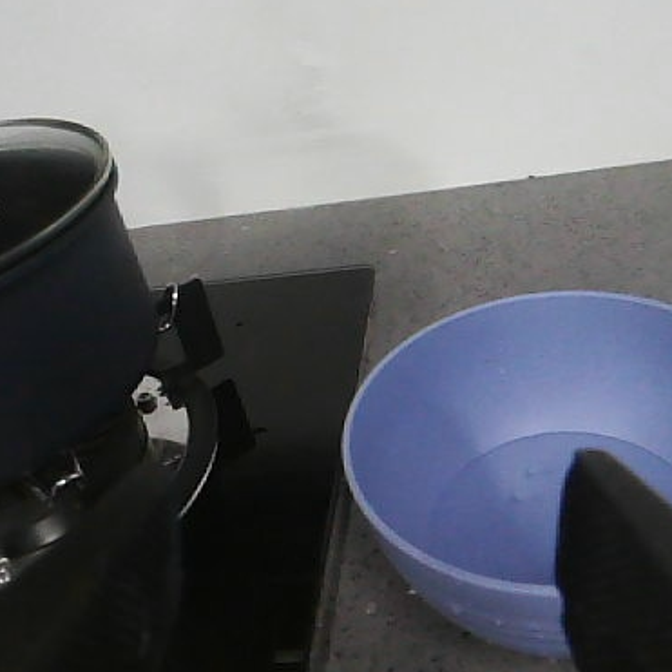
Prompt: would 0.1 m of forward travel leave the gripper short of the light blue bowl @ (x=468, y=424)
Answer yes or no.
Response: Yes.

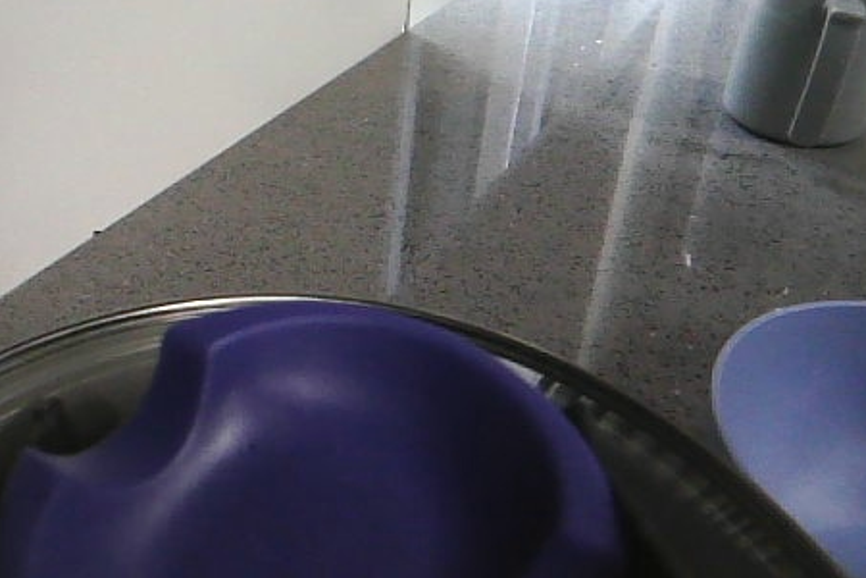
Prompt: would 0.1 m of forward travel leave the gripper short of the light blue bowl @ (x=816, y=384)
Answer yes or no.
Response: Yes.

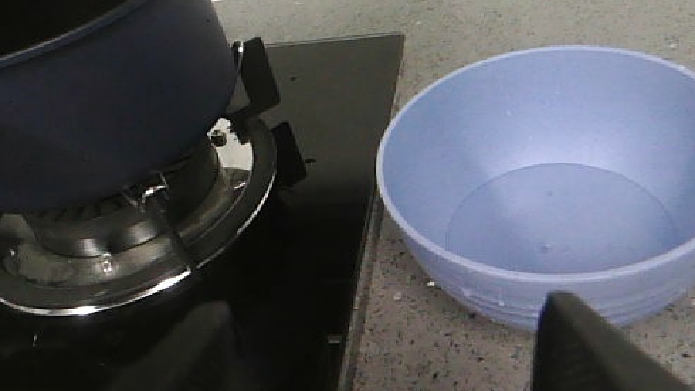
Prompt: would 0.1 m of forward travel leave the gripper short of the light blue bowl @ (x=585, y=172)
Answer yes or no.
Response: Yes.

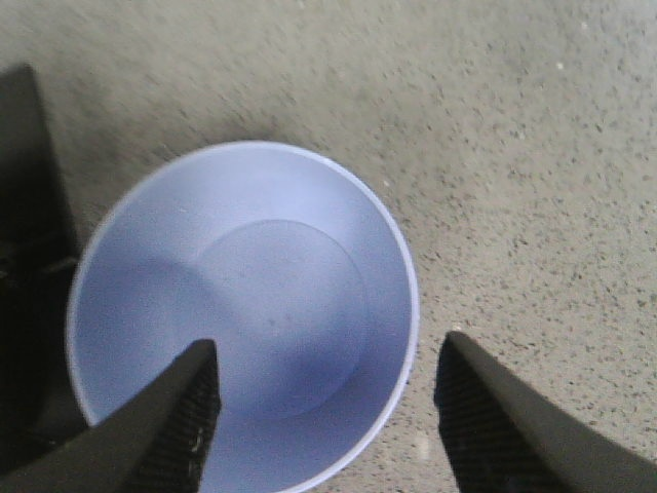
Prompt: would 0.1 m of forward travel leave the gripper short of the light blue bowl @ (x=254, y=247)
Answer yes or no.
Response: Yes.

